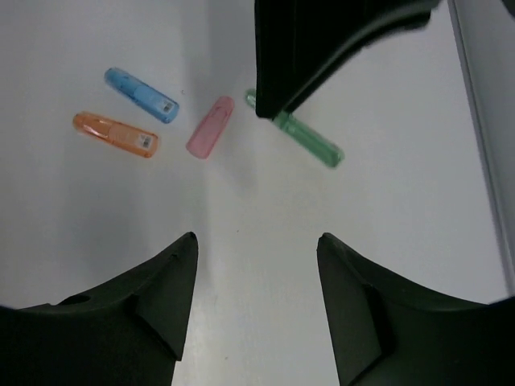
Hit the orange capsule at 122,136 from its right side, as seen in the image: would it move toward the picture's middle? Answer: no
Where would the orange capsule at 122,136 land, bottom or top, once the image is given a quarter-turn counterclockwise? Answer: bottom
